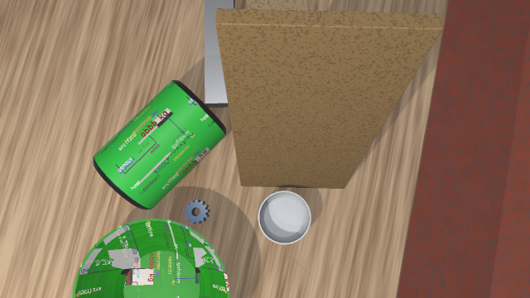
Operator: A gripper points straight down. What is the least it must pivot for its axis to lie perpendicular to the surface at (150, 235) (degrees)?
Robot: 50
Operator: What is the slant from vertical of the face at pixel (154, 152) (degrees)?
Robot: 74
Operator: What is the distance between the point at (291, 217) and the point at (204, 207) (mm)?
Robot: 90
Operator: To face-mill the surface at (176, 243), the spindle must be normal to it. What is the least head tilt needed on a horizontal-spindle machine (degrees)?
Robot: 41
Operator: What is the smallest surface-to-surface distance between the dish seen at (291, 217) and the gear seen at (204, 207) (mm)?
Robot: 50
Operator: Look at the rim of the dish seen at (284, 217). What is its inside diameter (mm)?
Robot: 50
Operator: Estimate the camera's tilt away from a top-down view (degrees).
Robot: 8
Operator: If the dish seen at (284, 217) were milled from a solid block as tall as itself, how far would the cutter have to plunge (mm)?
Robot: 15
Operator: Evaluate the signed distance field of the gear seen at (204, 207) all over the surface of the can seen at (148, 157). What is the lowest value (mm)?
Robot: 22
